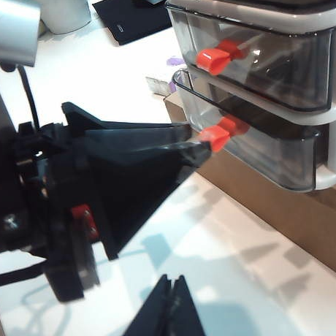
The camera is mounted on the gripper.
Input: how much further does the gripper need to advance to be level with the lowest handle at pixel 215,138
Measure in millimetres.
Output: About 129 millimetres.
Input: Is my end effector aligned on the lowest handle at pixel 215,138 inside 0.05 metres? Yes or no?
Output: Yes.
